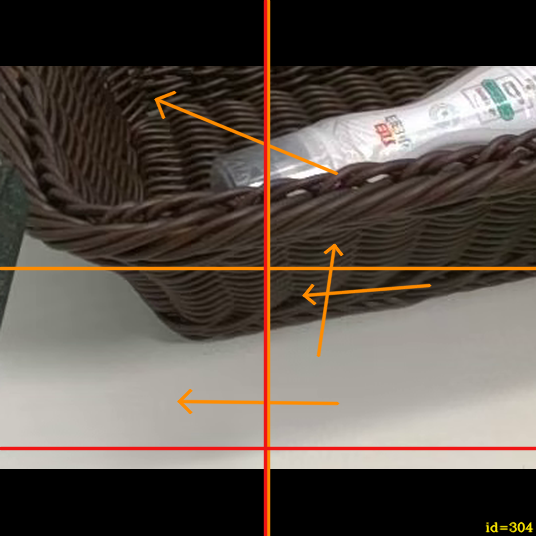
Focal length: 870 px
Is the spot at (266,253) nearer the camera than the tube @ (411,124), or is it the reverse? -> The spot at (266,253).
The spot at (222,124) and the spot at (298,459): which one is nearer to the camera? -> The spot at (298,459).
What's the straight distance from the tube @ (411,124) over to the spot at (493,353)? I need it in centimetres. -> ~9 cm.
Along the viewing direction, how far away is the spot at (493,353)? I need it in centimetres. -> ~32 cm.
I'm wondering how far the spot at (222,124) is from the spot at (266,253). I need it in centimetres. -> ~14 cm.
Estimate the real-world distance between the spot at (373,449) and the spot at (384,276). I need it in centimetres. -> ~6 cm.
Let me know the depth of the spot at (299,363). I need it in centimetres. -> ~32 cm.
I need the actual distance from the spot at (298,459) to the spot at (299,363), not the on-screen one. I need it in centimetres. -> ~4 cm.
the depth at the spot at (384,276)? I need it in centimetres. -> ~32 cm.
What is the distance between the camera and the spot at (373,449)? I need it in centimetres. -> ~30 cm.
